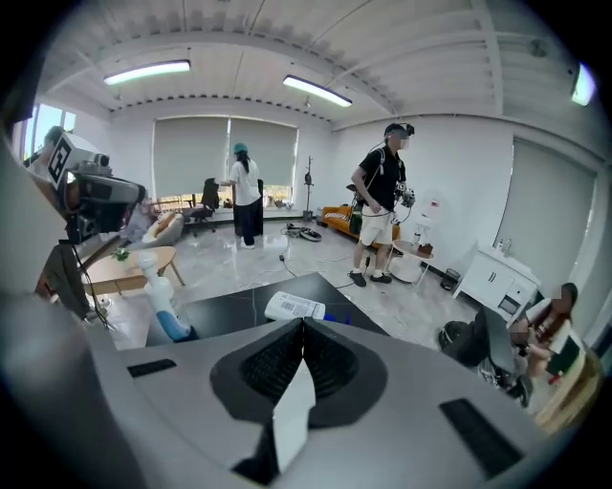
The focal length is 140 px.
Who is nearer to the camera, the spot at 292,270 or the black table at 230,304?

The black table at 230,304.

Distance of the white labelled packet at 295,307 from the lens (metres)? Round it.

0.3 metres.

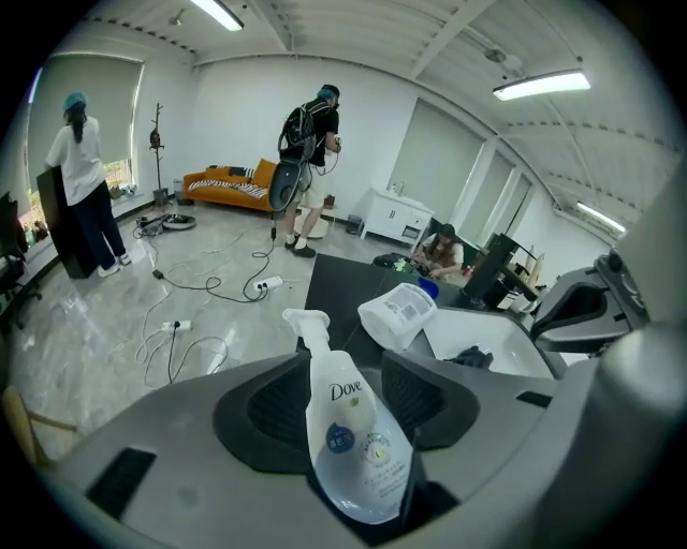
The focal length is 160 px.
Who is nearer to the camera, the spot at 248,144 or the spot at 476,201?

The spot at 248,144.

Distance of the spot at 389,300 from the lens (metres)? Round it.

0.2 metres.

